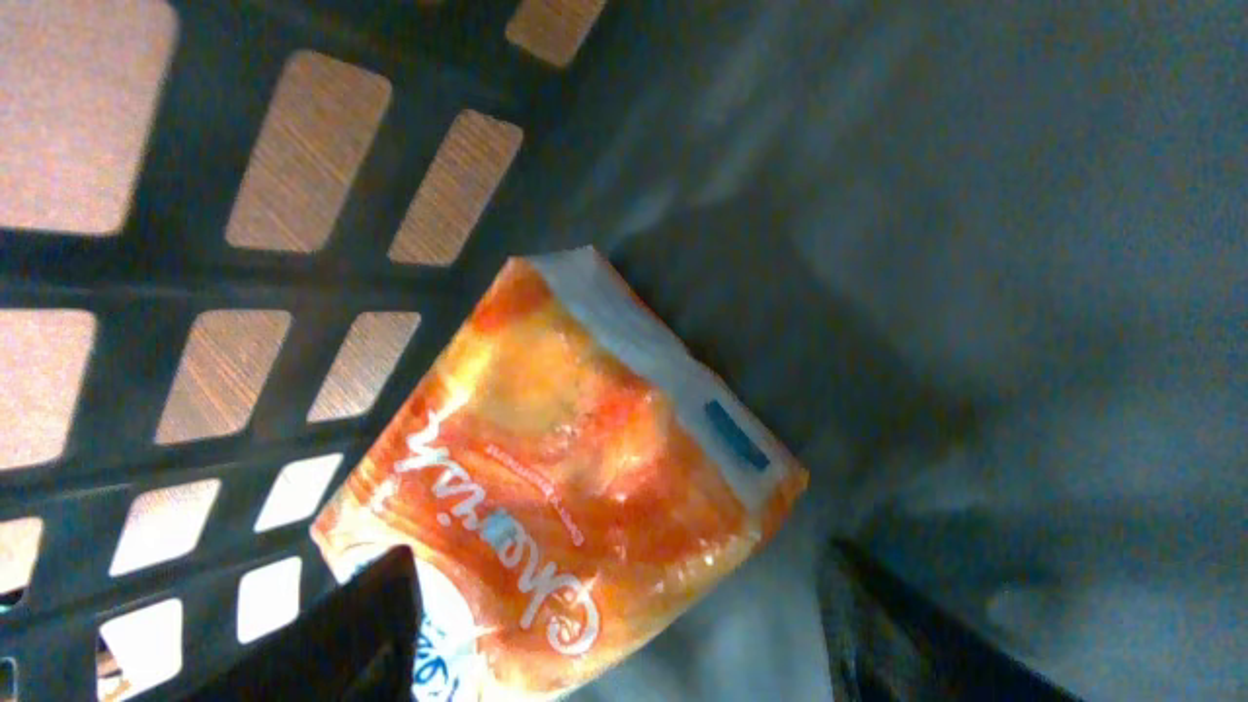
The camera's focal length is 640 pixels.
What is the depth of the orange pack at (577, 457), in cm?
9.5
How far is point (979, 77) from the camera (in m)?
0.08
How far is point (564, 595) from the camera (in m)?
0.09
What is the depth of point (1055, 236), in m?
0.07
